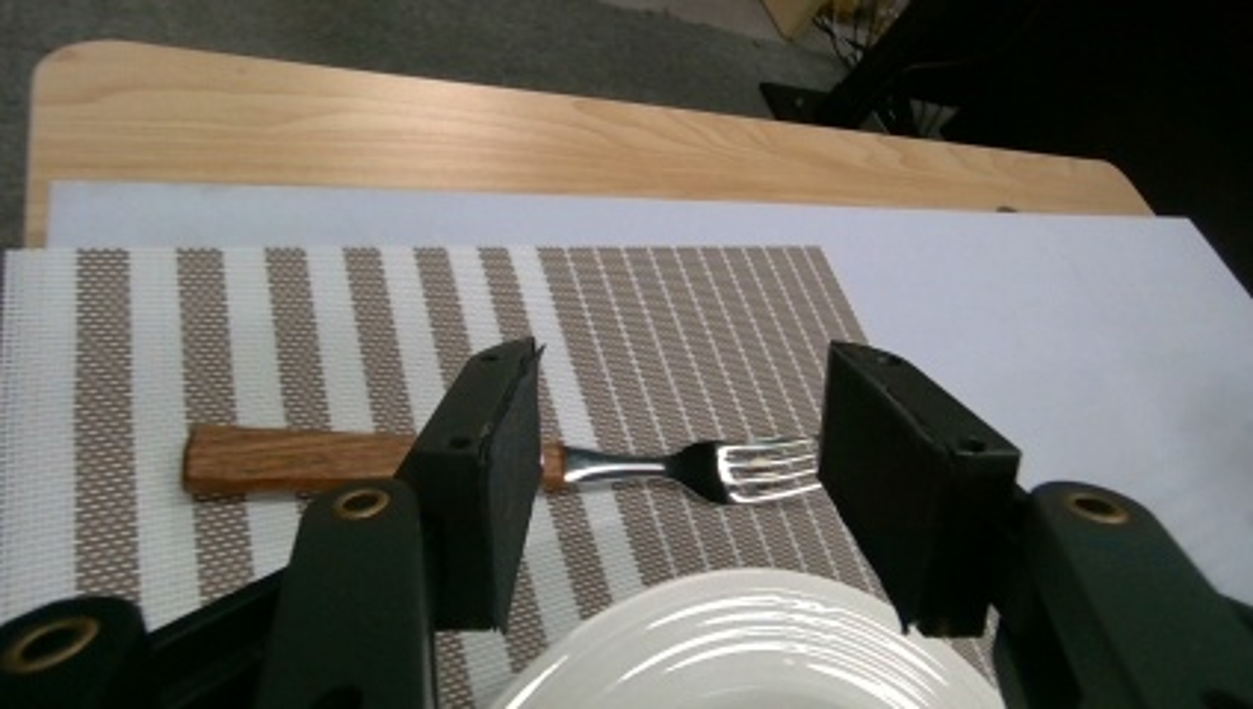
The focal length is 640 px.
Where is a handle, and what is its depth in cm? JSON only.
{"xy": [237, 459], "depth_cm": 16.2}
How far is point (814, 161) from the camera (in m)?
0.396
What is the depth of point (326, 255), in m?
0.208
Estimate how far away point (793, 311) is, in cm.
28.8
